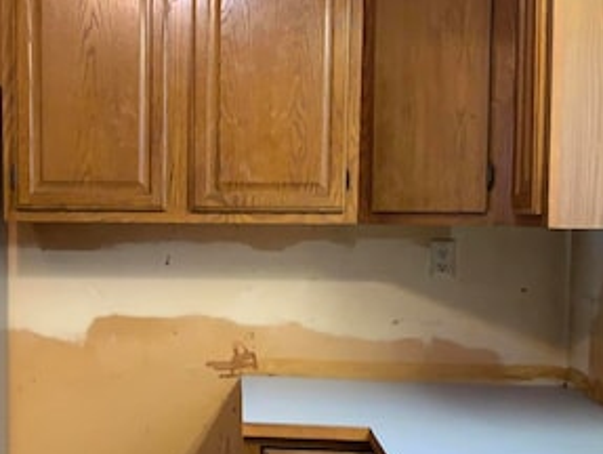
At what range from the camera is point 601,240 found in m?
2.42

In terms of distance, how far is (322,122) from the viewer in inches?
87.1

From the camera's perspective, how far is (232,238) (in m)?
2.53

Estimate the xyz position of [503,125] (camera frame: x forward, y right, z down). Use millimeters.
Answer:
(2022, 443, -226)

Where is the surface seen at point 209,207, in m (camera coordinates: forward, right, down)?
(2.19, -0.24, -0.05)

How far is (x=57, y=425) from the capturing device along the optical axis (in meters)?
2.48

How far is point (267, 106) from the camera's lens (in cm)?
220

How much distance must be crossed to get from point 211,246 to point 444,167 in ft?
2.47

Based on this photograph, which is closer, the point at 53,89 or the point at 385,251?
the point at 53,89

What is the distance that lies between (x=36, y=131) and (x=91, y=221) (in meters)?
0.27

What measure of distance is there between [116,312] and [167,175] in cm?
55

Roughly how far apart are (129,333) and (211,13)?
96cm

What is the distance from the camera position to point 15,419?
2.45 m

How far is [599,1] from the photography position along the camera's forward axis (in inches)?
72.5

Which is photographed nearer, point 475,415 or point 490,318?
point 475,415

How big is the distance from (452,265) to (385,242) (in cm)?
21

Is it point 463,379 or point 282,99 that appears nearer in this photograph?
point 282,99

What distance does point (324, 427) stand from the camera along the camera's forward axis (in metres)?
1.94

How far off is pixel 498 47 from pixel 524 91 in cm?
16

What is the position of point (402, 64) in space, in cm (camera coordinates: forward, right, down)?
(216, 24, -39)

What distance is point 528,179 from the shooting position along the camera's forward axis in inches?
74.3
